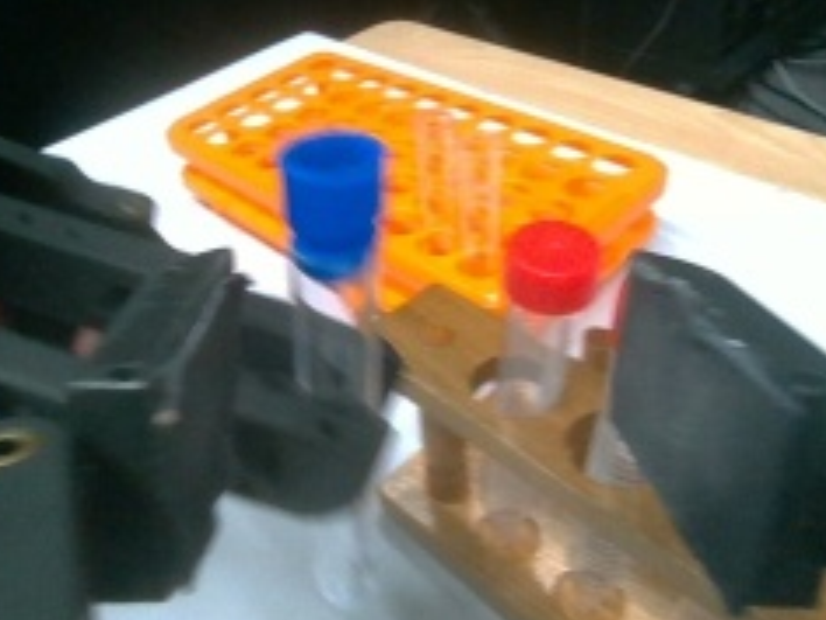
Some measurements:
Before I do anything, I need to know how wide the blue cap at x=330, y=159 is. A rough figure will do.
around 14 mm
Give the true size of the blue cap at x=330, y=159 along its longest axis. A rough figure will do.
around 22 mm
